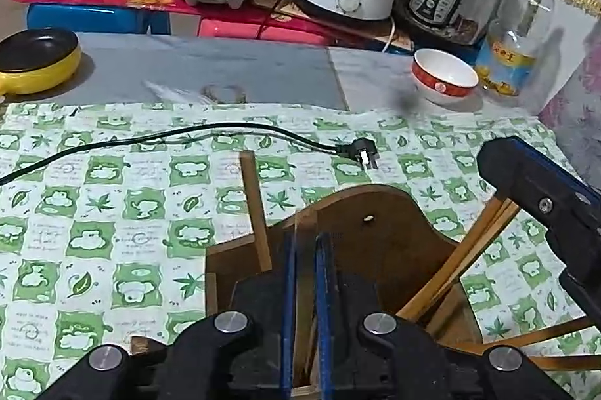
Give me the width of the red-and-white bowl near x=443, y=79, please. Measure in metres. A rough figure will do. About 0.11 m
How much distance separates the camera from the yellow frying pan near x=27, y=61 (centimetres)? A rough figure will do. About 47 cm
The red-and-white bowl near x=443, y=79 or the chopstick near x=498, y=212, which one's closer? The chopstick
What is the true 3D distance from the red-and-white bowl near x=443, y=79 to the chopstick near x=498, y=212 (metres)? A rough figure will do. About 0.47 m
